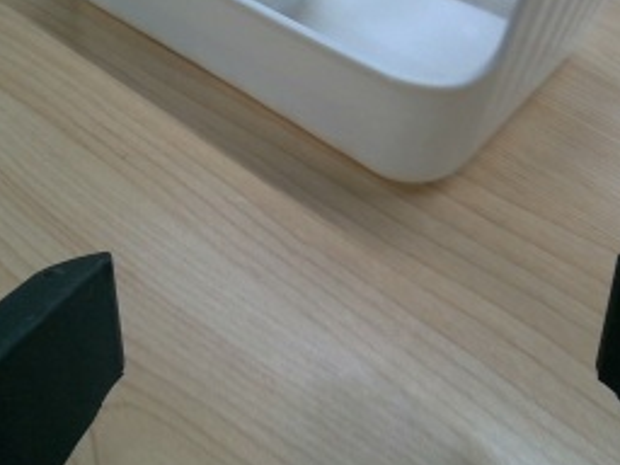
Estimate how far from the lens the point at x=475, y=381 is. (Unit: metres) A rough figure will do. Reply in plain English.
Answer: Looks like 0.14 m.
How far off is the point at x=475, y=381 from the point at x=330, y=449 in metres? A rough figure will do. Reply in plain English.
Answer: I get 0.04 m.
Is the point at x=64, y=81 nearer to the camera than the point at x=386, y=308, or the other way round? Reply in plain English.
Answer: The point at x=386, y=308, I think.
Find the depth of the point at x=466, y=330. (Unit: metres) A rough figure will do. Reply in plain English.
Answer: Looks like 0.15 m.
